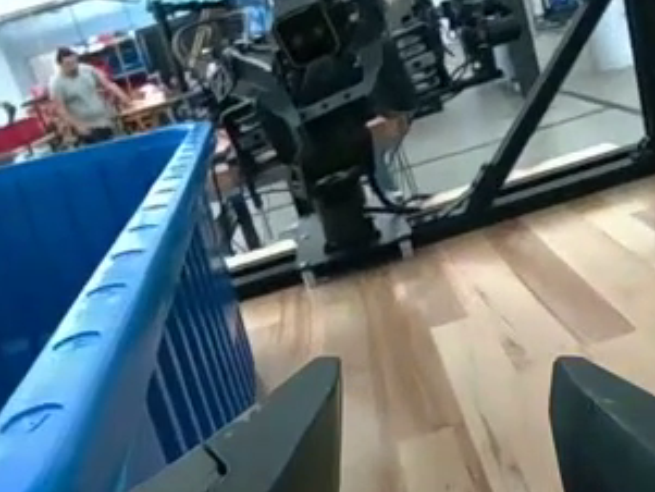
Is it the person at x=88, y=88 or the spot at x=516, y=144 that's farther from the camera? The person at x=88, y=88.
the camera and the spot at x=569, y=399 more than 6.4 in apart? No.
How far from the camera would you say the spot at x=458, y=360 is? 19.5 in.
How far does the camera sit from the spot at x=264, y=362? 23.7 in.
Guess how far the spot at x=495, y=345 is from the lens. 19.7 in.
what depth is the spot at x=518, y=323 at 20.3 in.
